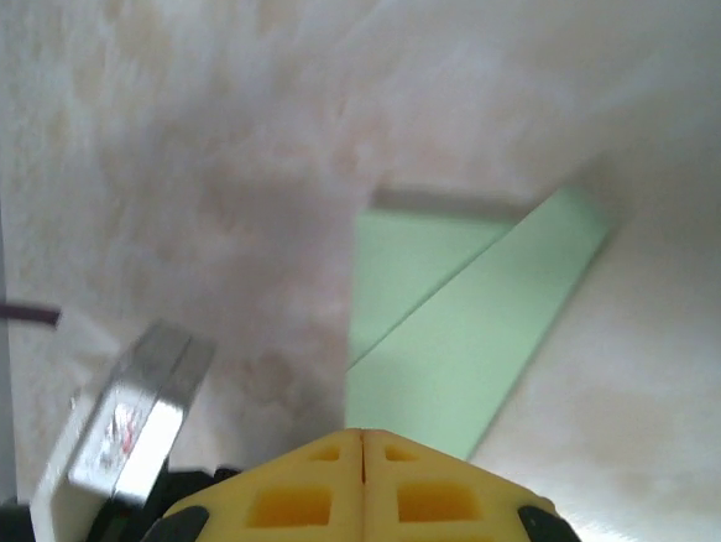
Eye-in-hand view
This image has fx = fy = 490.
Prompt: Distance between pixel <149, 71> and the light-green paper sheet at <456, 340> please
Roughly is fine.
Response: about 251mm

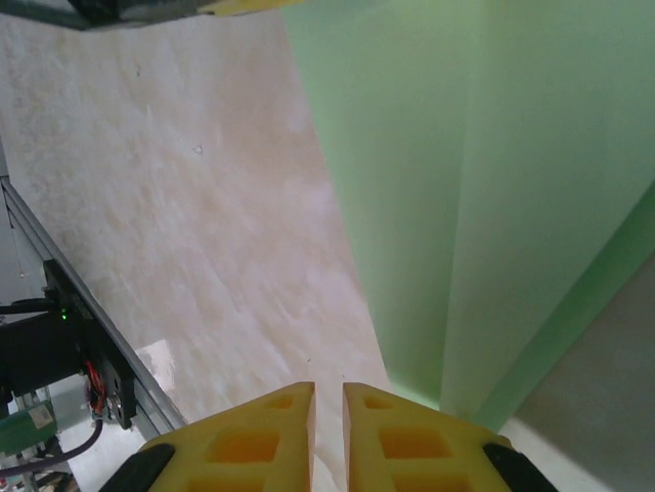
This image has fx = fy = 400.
Prompt: Distance between pixel <63, 268> and the counter at <175, 185> please
Roughly is fine.
Response: about 278mm

